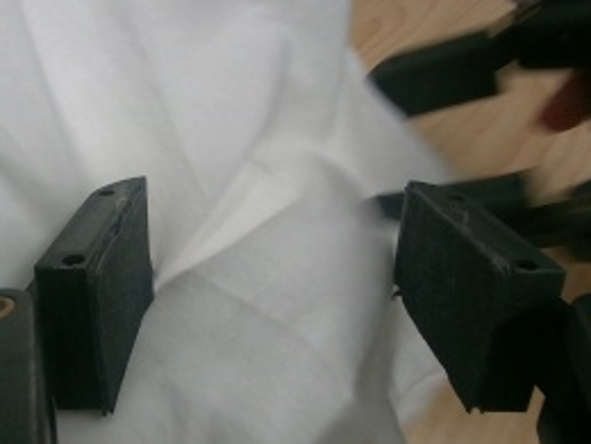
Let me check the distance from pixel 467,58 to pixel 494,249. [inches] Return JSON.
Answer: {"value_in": 4.3}
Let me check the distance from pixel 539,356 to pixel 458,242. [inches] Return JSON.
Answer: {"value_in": 0.8}
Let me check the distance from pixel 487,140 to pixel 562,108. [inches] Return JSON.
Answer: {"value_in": 3.2}
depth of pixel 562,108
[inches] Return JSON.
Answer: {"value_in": 7.6}
